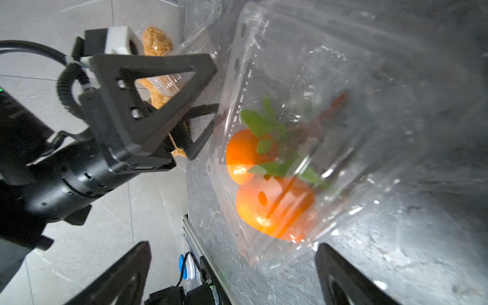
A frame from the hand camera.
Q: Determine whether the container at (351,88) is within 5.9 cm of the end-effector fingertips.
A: No.
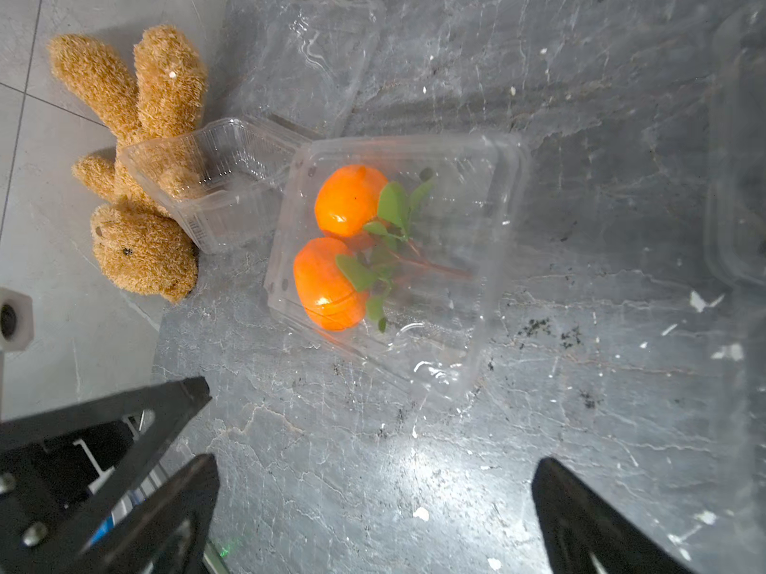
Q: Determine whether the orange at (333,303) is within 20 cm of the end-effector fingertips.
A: Yes.
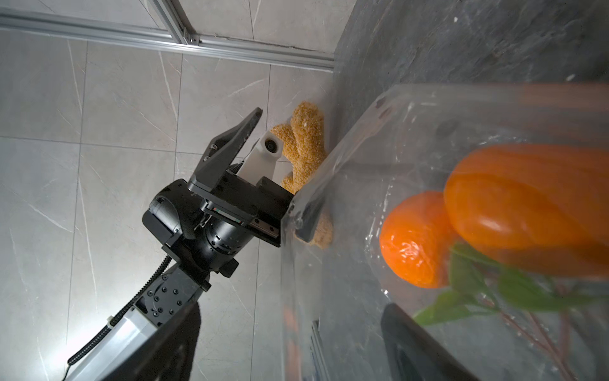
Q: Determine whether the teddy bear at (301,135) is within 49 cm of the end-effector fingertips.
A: Yes.
